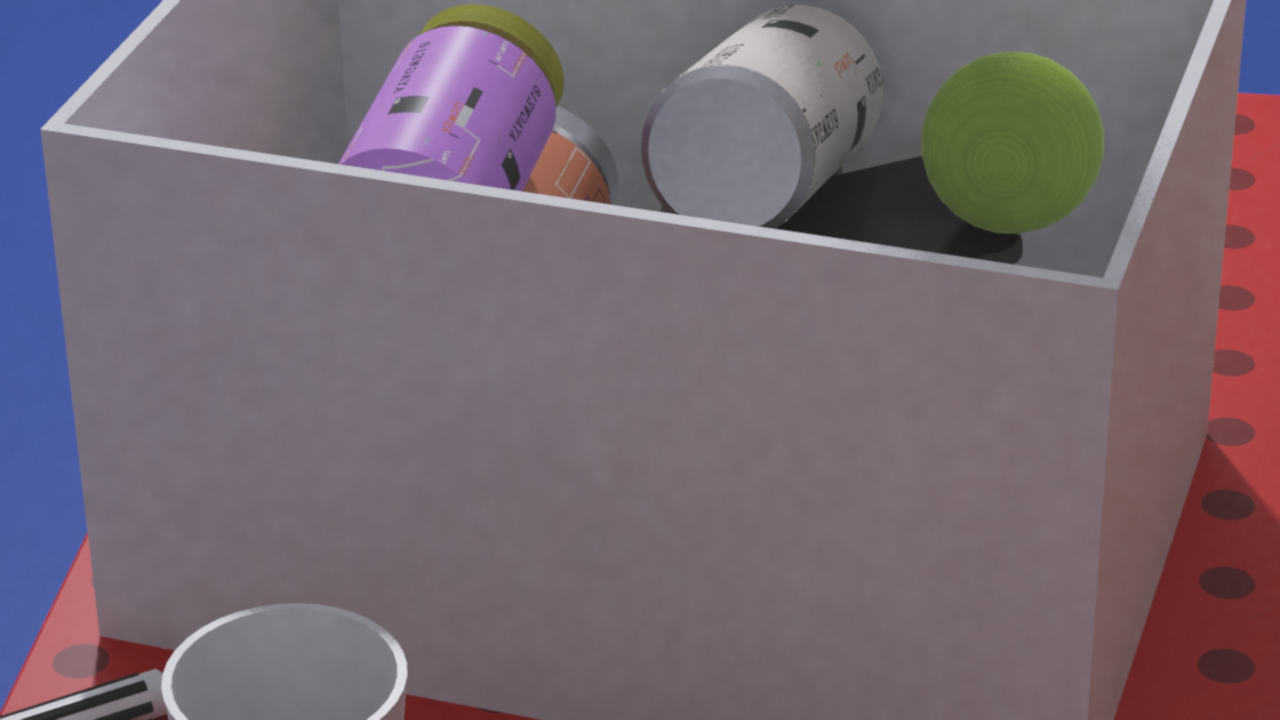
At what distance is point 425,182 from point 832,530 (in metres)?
0.184

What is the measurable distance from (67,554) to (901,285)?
1.856m

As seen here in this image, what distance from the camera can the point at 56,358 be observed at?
317.3 centimetres

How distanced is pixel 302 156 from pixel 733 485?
32.2 centimetres

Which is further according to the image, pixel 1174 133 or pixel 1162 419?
pixel 1162 419

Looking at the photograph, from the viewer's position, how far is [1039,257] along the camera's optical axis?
1431mm

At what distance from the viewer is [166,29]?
130.6 centimetres

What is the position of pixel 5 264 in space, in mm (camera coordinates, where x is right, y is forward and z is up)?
(-596, 3314, 90)

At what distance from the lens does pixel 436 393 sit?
1.237m

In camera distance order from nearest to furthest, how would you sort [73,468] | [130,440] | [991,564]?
[991,564] → [130,440] → [73,468]

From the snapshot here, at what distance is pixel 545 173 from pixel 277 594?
19.1 cm

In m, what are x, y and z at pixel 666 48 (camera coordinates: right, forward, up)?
(0.011, 1.434, 0.127)

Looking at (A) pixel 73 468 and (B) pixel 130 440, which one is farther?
(A) pixel 73 468

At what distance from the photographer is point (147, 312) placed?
1258mm

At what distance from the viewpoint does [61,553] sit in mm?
2917

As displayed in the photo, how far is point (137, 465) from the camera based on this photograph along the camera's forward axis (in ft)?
4.255

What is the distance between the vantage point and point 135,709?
4.231 ft

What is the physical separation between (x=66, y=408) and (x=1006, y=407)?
2034 millimetres

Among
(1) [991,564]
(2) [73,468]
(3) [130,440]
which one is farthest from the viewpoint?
(2) [73,468]

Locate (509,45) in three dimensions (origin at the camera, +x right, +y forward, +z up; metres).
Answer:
(-0.048, 1.297, 0.116)

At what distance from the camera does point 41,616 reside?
2843mm

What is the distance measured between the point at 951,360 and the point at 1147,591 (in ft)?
0.705
